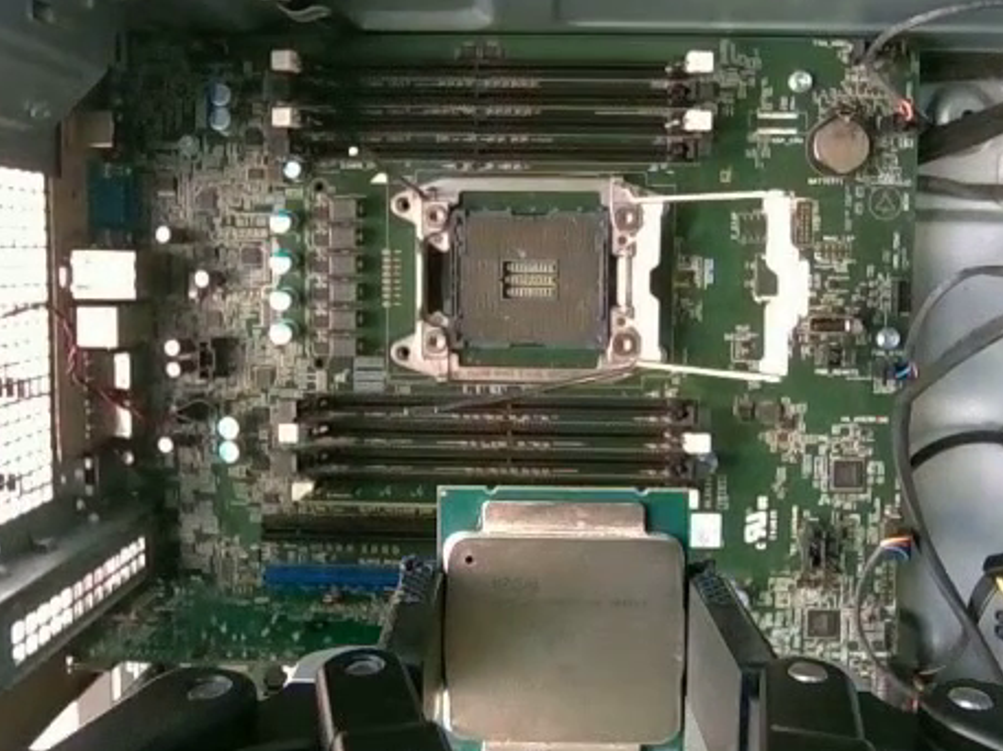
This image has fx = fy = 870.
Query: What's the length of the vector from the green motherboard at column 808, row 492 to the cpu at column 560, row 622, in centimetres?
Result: It comes to 20.6 centimetres.
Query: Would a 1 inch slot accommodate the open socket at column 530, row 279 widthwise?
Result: nope
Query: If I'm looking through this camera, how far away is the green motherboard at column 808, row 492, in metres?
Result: Somewhere near 0.331 metres.
